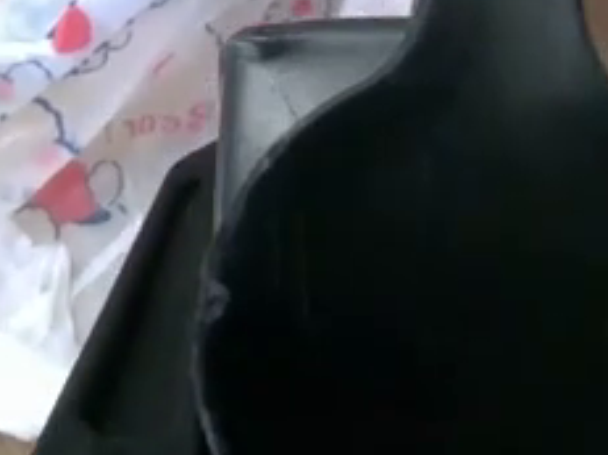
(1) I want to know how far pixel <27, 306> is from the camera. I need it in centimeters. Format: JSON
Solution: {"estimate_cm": 44.0}
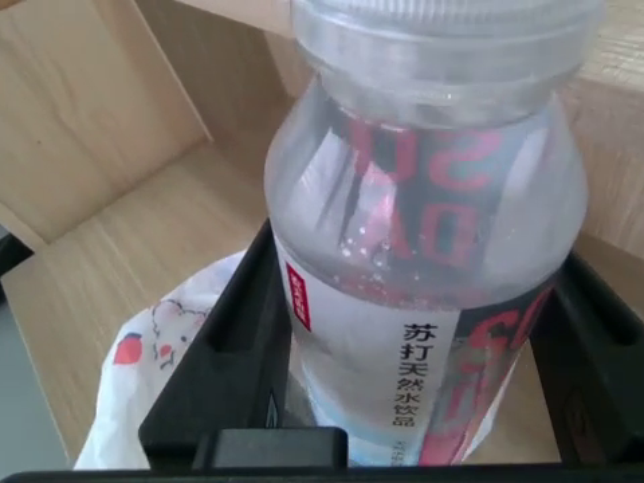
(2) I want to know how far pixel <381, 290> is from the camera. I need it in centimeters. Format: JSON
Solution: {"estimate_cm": 7.2}
